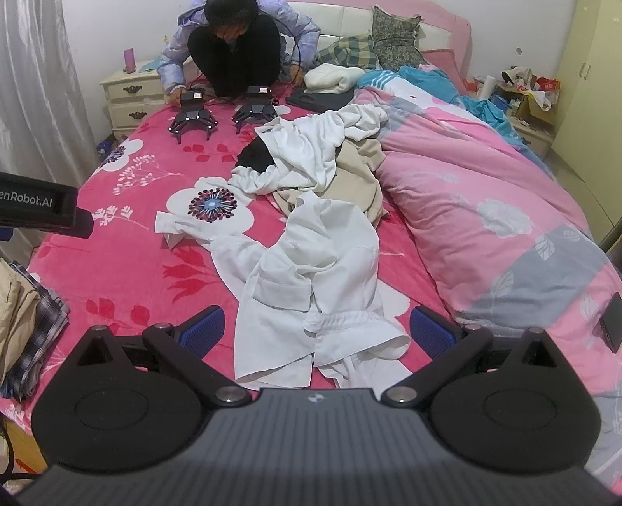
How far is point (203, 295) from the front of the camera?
503 mm

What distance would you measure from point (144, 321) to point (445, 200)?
61.2 centimetres

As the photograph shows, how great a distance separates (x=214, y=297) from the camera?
50.3 centimetres

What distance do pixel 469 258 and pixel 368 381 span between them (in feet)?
0.899

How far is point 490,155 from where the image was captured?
1.757 ft

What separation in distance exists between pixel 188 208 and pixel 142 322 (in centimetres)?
30.0

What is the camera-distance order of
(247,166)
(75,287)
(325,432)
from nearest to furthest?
1. (325,432)
2. (75,287)
3. (247,166)

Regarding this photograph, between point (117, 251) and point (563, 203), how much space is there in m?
1.014

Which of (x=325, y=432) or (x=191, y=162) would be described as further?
(x=191, y=162)

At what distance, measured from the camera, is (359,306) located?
473mm

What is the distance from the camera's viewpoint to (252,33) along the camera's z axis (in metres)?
0.753

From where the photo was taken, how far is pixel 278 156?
64.4cm

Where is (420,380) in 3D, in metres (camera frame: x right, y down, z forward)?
(0.025, 0.031, 0.062)

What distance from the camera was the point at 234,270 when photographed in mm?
531

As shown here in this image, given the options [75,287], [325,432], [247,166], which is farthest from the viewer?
[247,166]

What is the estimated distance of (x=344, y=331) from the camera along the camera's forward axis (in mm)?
463

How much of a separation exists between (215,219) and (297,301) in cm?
29.1

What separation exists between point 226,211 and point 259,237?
0.115 metres

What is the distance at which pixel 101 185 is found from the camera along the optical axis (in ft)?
2.201

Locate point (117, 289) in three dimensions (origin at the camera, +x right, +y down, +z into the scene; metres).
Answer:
(-0.404, 0.075, 0.484)

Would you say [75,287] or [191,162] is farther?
[191,162]

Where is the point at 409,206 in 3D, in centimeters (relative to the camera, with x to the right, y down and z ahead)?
(19.7, -9.8, 60.0)
